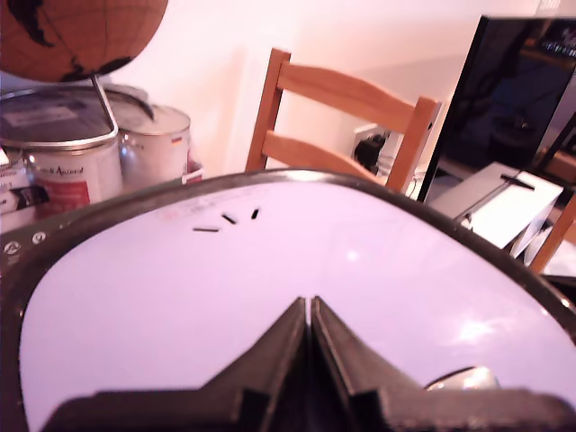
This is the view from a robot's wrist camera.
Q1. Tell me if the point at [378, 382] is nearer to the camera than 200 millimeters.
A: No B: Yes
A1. B

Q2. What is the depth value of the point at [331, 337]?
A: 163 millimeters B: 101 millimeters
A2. B

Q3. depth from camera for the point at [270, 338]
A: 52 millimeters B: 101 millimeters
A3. B

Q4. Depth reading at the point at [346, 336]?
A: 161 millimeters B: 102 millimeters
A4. B

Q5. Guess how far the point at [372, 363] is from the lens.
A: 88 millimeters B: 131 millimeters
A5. A

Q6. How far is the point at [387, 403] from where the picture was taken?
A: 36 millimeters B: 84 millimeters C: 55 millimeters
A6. C

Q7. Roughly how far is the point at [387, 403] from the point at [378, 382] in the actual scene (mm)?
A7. 27 millimeters

